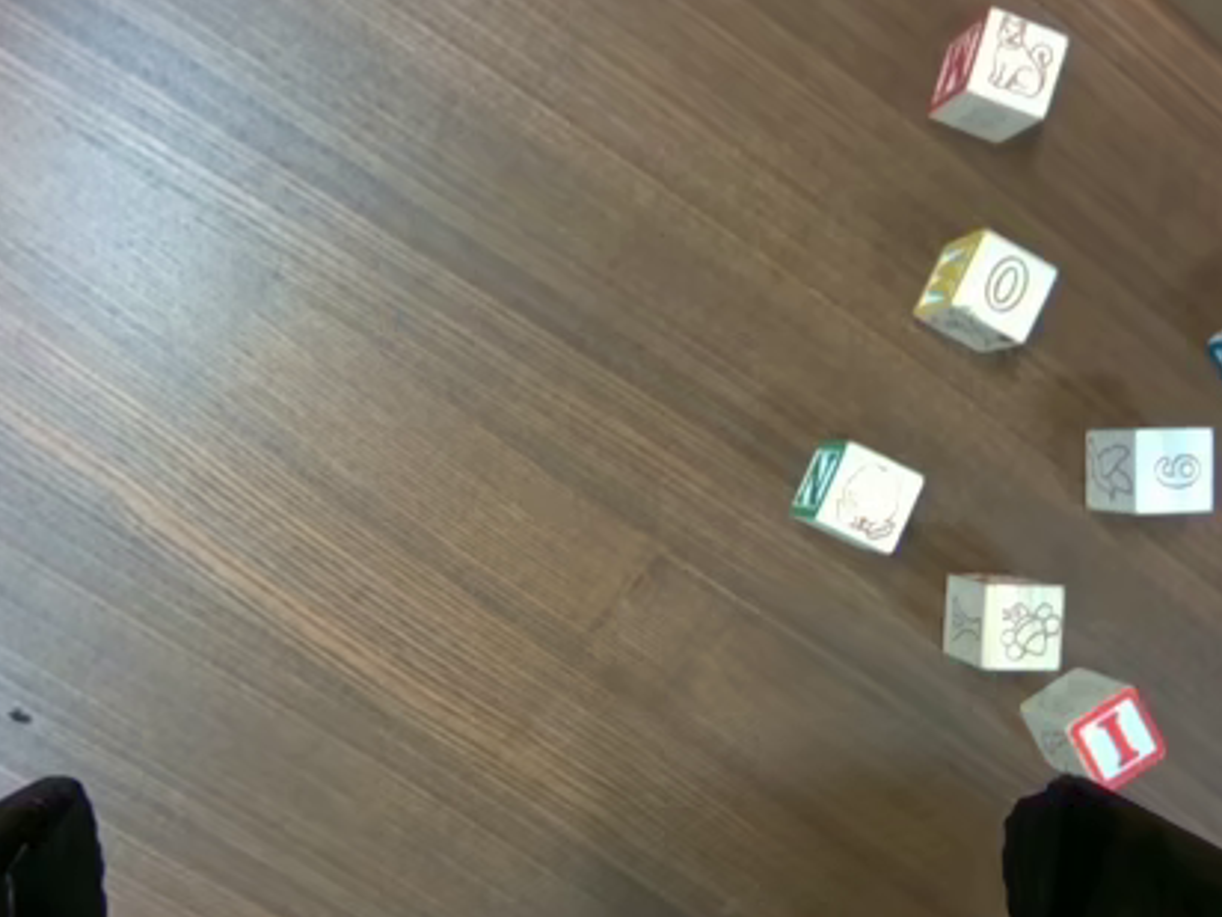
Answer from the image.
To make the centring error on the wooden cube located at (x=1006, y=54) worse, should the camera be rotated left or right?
left
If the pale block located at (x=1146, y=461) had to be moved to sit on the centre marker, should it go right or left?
left
